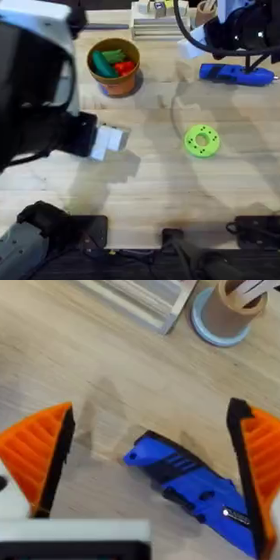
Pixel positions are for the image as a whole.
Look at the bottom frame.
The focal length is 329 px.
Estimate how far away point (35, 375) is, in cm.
35.6
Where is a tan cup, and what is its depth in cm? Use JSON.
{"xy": [237, 295], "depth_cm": 37.0}
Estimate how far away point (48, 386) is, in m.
0.356
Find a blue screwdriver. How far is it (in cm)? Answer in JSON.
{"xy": [198, 487], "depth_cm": 32.6}
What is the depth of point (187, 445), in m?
0.375
